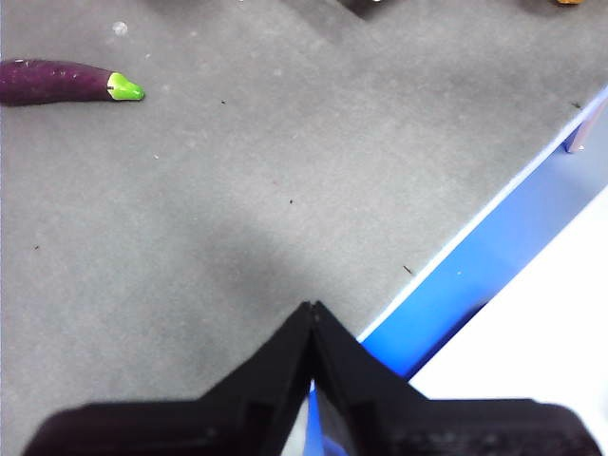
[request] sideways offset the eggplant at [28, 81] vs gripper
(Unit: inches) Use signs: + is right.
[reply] -10.8
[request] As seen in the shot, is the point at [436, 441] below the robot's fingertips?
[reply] yes
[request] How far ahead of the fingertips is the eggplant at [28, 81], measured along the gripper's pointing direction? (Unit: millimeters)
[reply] 339
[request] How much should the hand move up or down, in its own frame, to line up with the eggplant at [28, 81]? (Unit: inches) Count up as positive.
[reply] 2.3
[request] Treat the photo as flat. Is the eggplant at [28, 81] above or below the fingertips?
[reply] above
